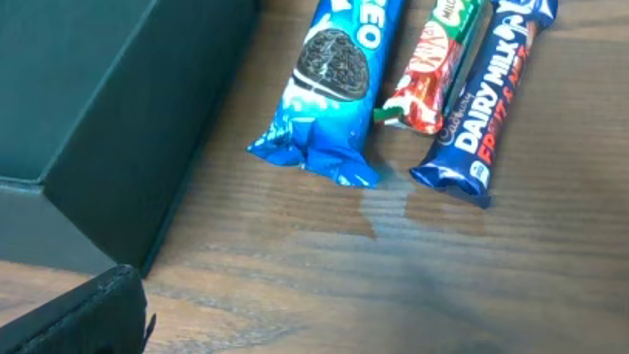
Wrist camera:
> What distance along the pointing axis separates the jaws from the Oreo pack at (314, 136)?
0.120 m.
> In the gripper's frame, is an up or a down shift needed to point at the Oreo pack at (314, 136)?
Down.
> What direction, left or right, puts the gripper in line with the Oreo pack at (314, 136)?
Left.
